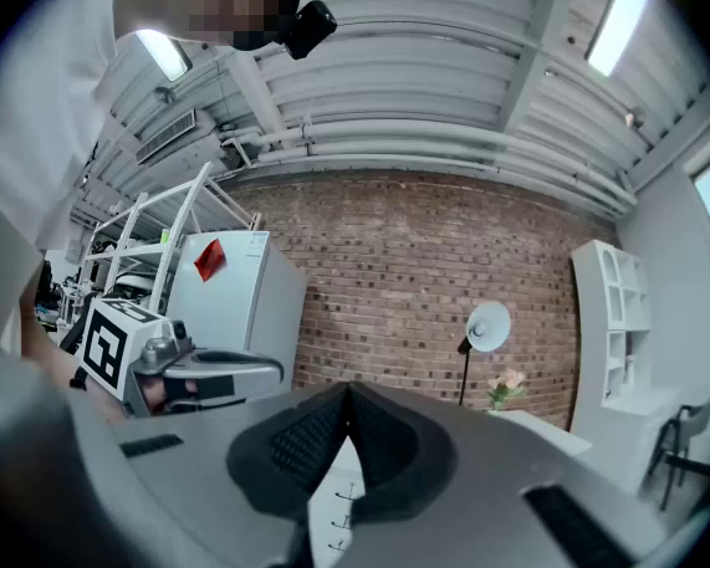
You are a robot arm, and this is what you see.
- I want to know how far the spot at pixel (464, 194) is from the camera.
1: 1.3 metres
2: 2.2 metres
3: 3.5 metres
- 1
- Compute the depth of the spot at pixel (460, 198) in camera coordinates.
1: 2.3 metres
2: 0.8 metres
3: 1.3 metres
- 3
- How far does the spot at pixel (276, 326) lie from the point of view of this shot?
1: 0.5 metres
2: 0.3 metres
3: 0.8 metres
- 3
